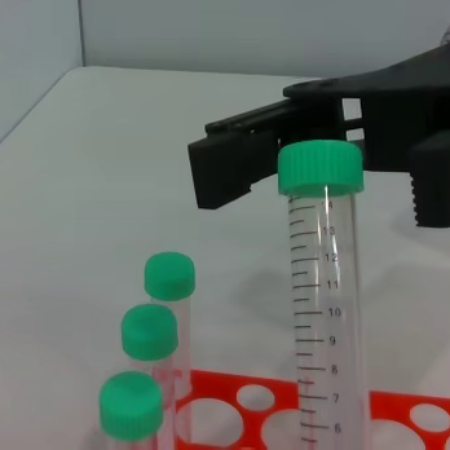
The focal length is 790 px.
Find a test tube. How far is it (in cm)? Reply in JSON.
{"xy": [132, 395], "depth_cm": 25.3}
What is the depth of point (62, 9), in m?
0.781
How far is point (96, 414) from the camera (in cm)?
40.0
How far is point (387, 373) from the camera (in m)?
0.423
